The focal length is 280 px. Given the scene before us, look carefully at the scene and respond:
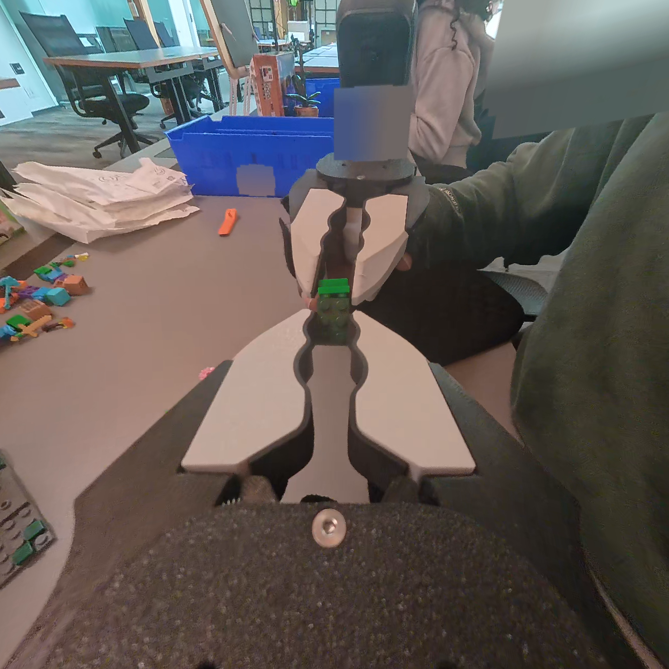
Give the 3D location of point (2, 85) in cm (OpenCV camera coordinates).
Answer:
(-158.9, -119.3, 134.5)

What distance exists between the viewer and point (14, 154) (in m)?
2.882

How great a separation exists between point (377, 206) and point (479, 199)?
8.25 inches

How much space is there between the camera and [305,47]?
412.5 cm

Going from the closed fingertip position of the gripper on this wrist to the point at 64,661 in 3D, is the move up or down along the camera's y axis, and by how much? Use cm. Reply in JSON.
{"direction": "down", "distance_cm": 5.1}

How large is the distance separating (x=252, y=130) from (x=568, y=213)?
63.3cm

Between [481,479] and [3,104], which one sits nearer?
[481,479]

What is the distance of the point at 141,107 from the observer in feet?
8.918

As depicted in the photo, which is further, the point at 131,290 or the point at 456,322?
the point at 131,290

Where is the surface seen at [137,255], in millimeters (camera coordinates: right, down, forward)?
(-272, -108, 387)

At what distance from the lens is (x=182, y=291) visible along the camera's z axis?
13.20 inches

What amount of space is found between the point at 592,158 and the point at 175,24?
6457mm

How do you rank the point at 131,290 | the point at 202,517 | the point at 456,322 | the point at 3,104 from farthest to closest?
the point at 3,104, the point at 131,290, the point at 456,322, the point at 202,517

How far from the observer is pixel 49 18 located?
2346 mm

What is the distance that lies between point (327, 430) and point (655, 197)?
0.252 metres

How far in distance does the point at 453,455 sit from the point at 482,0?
1.091m

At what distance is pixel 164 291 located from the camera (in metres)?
0.336

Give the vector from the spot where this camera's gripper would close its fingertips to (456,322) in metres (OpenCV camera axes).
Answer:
(0.122, -0.002, 0.134)

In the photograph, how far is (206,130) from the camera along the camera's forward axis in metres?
0.600

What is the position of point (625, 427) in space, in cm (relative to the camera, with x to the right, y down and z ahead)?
(16.7, 5.3, 16.1)

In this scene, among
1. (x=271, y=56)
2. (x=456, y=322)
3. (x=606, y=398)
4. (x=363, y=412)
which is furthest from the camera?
(x=271, y=56)

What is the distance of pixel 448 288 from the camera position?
316 millimetres

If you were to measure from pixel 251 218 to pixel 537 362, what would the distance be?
1.468ft

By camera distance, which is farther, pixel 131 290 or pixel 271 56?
pixel 271 56

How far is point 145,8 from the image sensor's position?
349.0cm

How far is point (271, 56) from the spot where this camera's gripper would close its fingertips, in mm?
940

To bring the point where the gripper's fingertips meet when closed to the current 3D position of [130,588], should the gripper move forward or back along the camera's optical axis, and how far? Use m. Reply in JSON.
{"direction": "back", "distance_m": 0.102}
